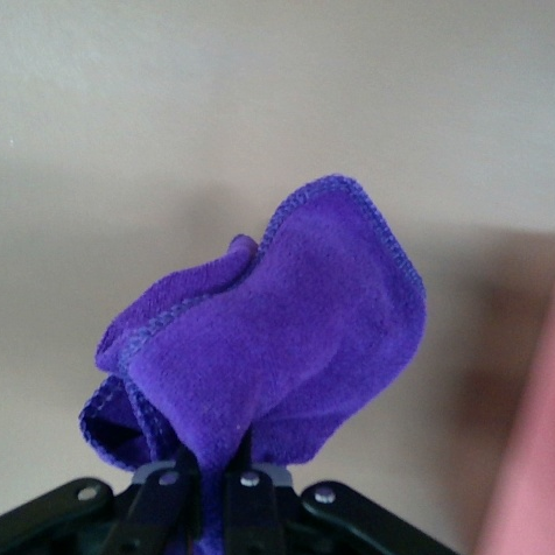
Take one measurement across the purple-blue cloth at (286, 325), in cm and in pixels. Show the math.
True span ≈ 13.4 cm
Endpoints: (136, 467), (389, 229)
Apparent span = sqrt((389 - 136)^2 + (467 - 229)^2) = 347 px
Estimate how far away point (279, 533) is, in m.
0.091
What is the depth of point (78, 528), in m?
0.103
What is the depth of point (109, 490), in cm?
11.5
